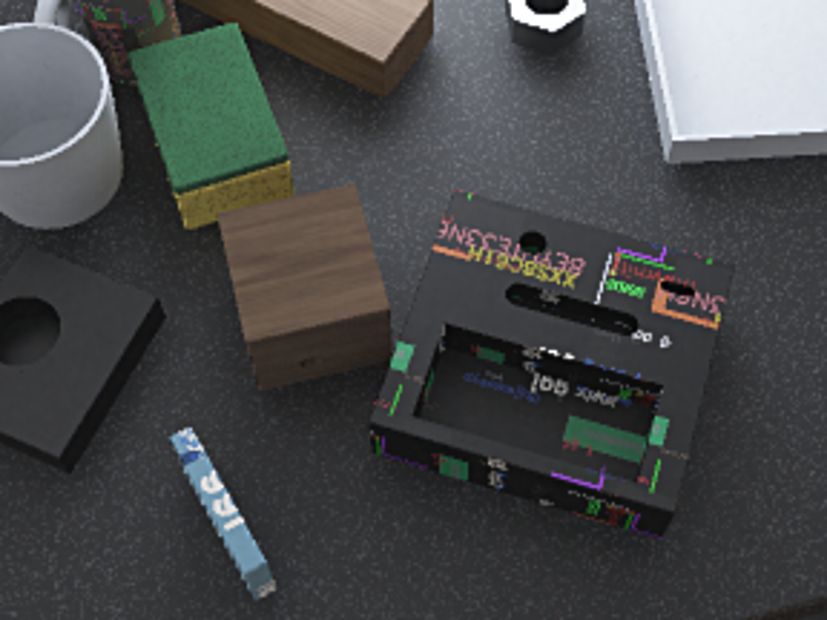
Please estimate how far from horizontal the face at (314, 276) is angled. about 0 degrees
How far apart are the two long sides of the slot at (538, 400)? about 4.8 centimeters
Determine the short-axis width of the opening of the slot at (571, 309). about 1.2 centimeters
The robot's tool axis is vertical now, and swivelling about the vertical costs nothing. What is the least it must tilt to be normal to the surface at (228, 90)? about 0 degrees
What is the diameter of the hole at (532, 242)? about 1.3 centimeters
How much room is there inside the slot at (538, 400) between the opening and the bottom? about 2.5 centimeters
